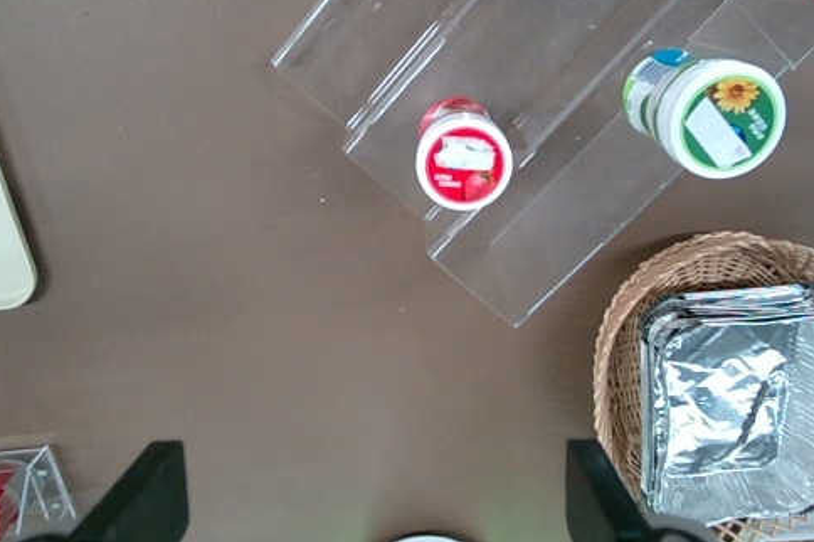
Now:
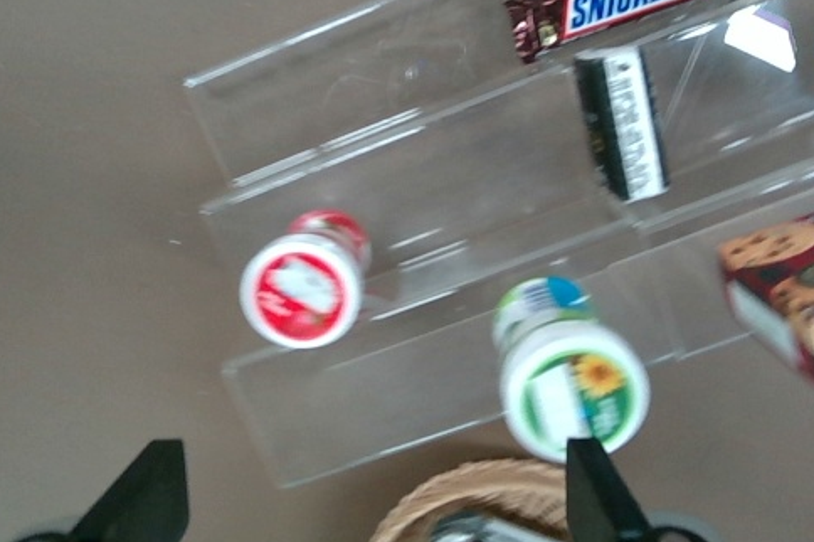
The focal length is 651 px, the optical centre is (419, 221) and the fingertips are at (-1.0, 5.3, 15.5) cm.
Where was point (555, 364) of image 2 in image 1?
[698, 100]
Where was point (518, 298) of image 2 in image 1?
[636, 82]
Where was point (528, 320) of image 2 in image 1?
[655, 89]
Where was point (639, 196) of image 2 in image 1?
out of view
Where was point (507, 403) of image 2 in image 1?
[673, 152]
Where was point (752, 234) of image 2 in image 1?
out of view
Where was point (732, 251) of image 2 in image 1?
out of view
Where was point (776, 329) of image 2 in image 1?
out of view
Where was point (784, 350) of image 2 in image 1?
out of view
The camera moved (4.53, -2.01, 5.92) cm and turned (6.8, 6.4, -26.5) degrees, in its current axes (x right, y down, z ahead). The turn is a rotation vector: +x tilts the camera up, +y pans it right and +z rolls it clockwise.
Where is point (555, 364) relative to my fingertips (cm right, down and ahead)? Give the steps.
In image 1: (698, 100)
Lens distortion: small
With the camera's turn undone = (698, 100) rotated by (-6.8, -6.4, 26.5) degrees = (623, 294)
Parallax in y = 294 - 364 = -70 px
Pixels from centre = 294 - 221 = 73 px
Depth = (focal length * move down - pixels from centre * move ahead) / parallax = (651 * (-2.01) - 73 * 5.92) / (-70) = (-1308.51 - 432.16) / (-70) = -1740.67 / (-70) = 24.9 cm
Right of the camera = (x - centre x) * depth / focal length = (555 - 419) * 24.9 / 651 = 5.2 cm
Down from the camera = (y - centre y) * depth / focal length = (364 - 221) * 24.9 / 651 = 5.5 cm
From the fingertips = (right, down, depth) - fingertips = (5.2, 5.5, 24.9) - (-1.0, 5.3, 15.5) = (6.2, 0.2, 9.4) cm
Would the fingertips close on that exact spot? no
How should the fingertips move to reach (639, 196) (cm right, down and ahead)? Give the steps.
In image 1: out of view, so can't triangulate
Estimated depth ≈ 33.0 cm
Right of the camera = (x - centre x) * depth / focal length = (639 - 419) * 33.0 / 651 = 11.2 cm
Down from the camera = (y - centre y) * depth / focal length = (196 - 221) * 33.0 / 651 = -1.3 cm
From the fingertips = (right, down, depth) - fingertips = (11.2, -1.3, 33.0) - (-1.0, 5.3, 15.5) = (12.2, -6.6, 17.5) cm
Would the fingertips close on that exact spot? no
